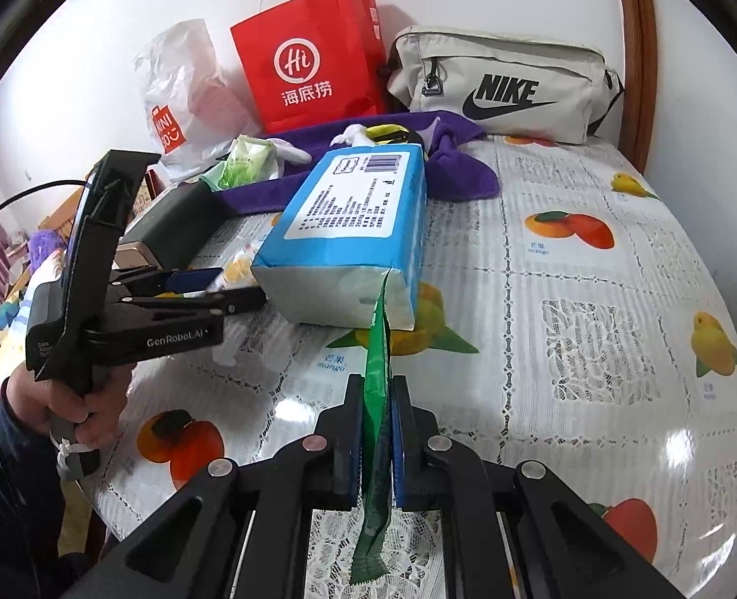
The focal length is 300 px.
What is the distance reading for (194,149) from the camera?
0.47 meters

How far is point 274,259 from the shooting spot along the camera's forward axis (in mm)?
163

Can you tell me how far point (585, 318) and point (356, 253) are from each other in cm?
14.9

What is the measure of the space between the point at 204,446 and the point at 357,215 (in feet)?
0.55

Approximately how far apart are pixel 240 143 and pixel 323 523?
1.294 ft

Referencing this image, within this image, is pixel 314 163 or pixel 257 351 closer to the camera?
pixel 257 351

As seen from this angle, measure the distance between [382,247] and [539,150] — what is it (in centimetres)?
34.0

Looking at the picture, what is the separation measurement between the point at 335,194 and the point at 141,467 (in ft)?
0.77

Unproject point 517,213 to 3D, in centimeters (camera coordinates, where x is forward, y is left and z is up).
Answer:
(24.1, -13.2, 7.8)

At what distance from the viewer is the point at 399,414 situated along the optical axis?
9.0cm

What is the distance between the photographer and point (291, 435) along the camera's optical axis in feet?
0.49

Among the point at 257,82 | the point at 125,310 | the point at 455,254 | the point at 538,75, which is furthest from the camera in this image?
the point at 257,82

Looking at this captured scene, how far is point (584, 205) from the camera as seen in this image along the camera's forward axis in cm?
23.5

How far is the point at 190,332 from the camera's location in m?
0.14

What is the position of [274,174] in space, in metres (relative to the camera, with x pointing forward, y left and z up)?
(0.340, 0.116, 0.154)

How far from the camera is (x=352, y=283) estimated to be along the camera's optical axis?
6.22 inches

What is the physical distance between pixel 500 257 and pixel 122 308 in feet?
0.81

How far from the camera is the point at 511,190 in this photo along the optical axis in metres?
0.27

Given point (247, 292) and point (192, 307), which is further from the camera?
point (247, 292)

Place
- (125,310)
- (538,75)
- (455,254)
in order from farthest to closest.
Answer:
(538,75) > (455,254) > (125,310)

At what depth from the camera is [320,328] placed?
19.5 cm

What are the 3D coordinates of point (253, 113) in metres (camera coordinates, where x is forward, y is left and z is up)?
(0.490, 0.231, 0.369)

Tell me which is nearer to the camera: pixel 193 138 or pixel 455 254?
pixel 455 254
